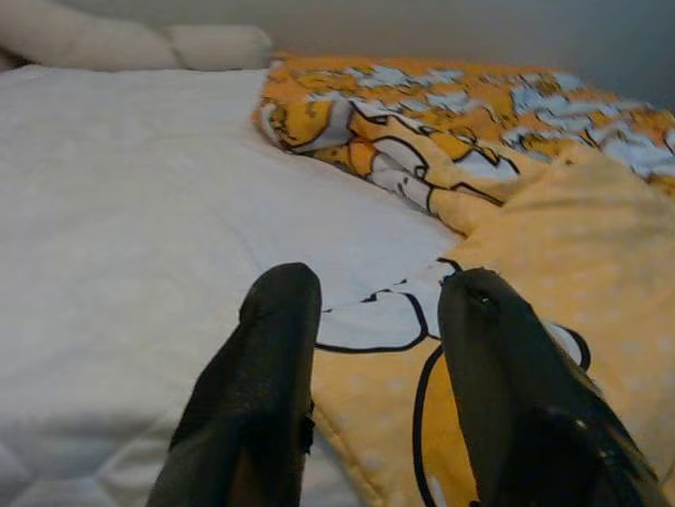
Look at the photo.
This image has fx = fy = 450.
[request] Tell me the distance between pixel x=230, y=229 and pixel x=425, y=417. (Unit: metres)
[reply] 0.317 m
[request] Pixel x=230, y=229: less than 0.37 m from camera? Yes or no?
[reply] no
[request] What's the z-distance of pixel x=36, y=493 from the camera, in metres?
[reply] 0.308 m
